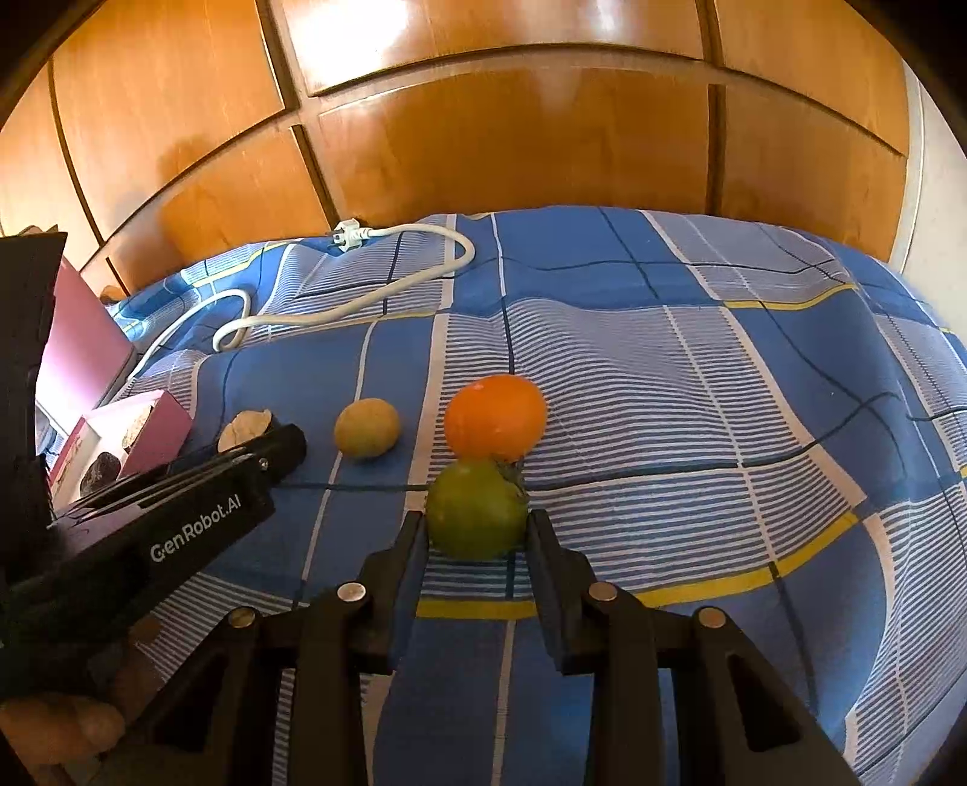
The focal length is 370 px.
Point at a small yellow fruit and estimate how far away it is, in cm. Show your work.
Position in the image: (367, 427)
Opposite edges: (367, 398), (367, 457)
Apparent size = 457 − 398 = 59 px
Physical size ≈ 2.4 cm
Distance from the camera = focal length × physical size / apparent size = 370 × 2.4 / 59 = 15.1 cm
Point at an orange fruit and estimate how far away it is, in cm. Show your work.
Position in the image: (498, 416)
Opposite edges: (444, 412), (546, 421)
Apparent size = √((546 − 444)² + (421 − 412)²) = 102 px
Physical size ≈ 3.7 cm
Distance from the camera = focal length × physical size / apparent size = 370 × 3.7 / 102 = 13.4 cm
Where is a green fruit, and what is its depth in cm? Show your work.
Position in the image: (475, 500)
Opposite edges: (425, 509), (527, 509)
Apparent size = 527 − 425 = 102 px
Physical size ≈ 3.1 cm
Distance from the camera = focal length × physical size / apparent size = 370 × 3.1 / 102 = 11.2 cm
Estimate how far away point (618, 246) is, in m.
0.231
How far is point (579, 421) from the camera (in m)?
0.148
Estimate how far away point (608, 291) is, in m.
0.200
